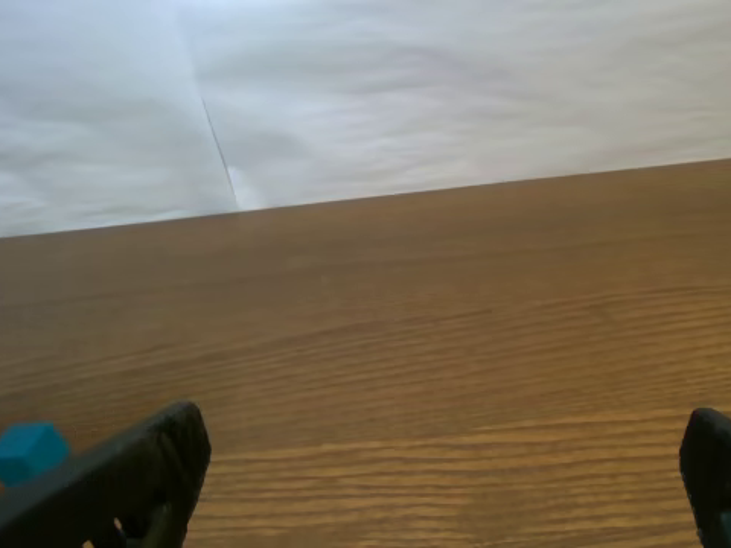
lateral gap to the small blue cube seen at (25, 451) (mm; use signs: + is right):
-254
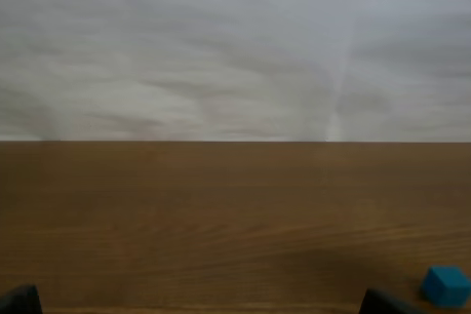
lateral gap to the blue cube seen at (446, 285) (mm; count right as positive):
216
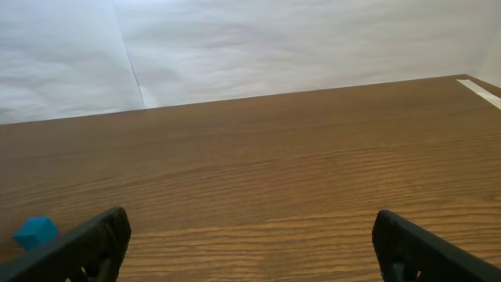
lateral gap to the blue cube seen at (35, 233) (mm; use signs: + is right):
-253
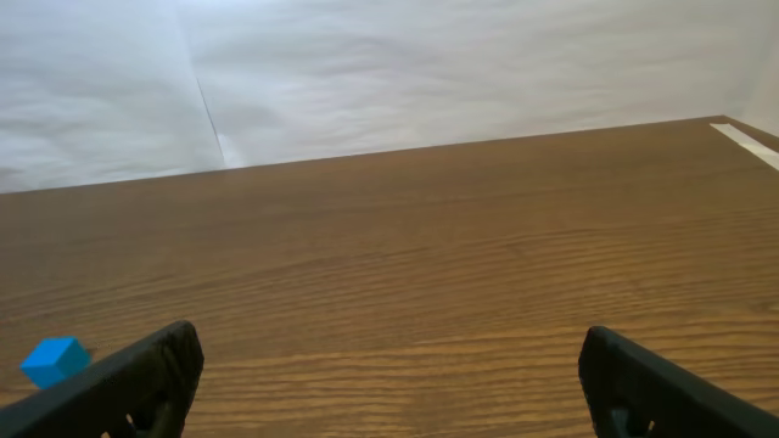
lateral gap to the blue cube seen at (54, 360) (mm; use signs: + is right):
-254
